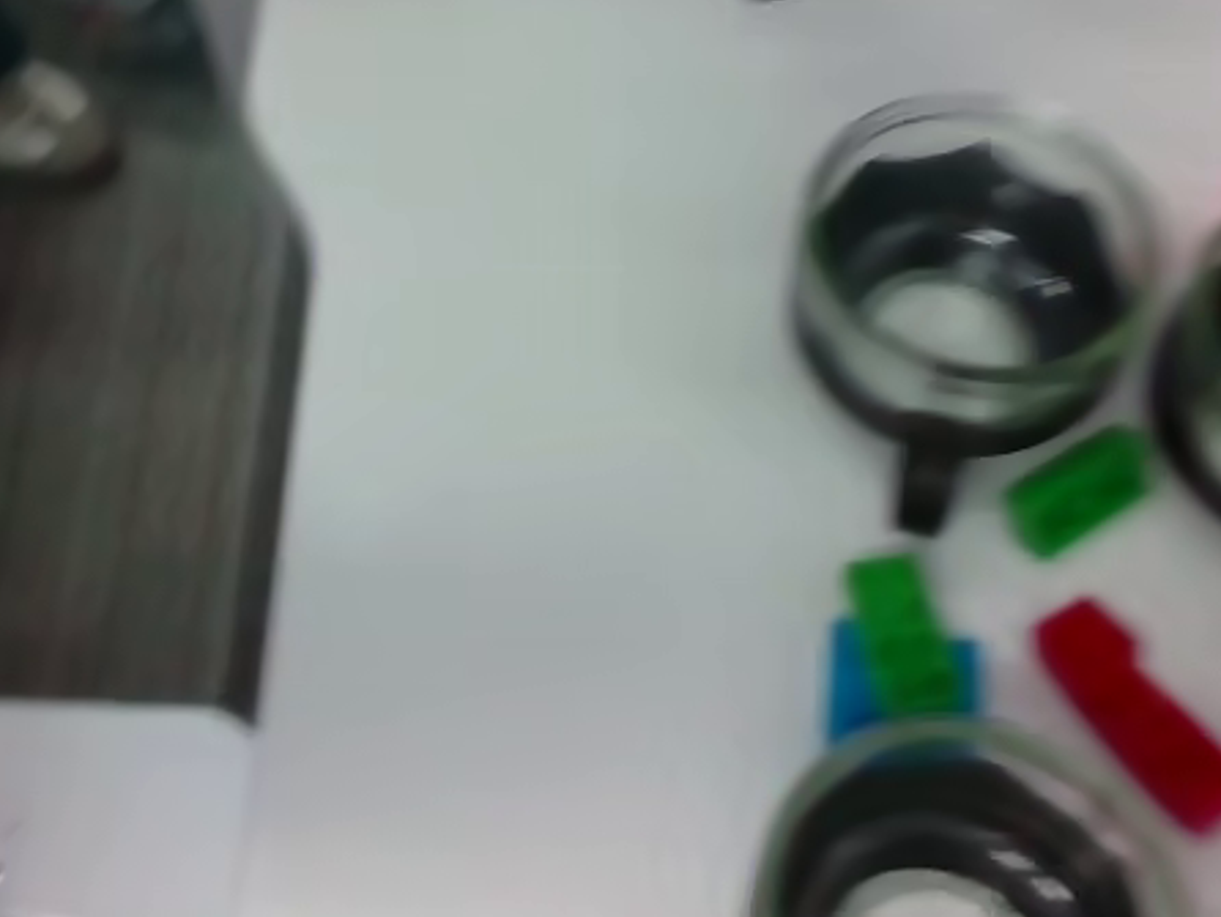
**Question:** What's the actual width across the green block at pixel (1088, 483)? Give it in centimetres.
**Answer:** About 1.7cm

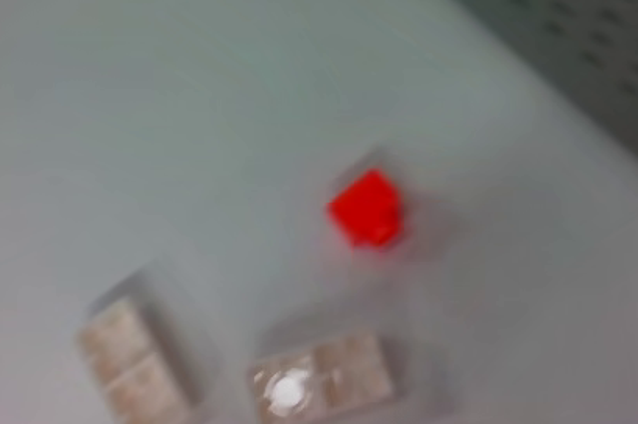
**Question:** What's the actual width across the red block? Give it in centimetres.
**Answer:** About 1.7cm

